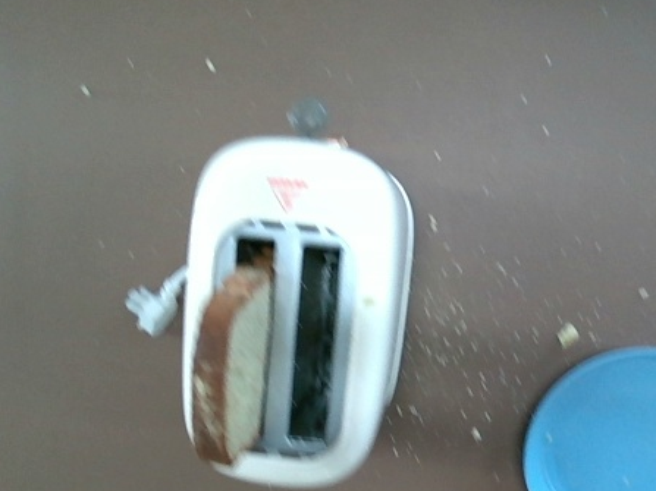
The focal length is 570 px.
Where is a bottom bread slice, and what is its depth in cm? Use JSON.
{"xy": [232, 346], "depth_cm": 29.4}
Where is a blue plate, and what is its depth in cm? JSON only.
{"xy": [640, 441], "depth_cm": 51.3}
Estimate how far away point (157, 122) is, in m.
0.494
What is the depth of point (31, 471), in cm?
55.5
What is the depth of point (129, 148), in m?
0.499
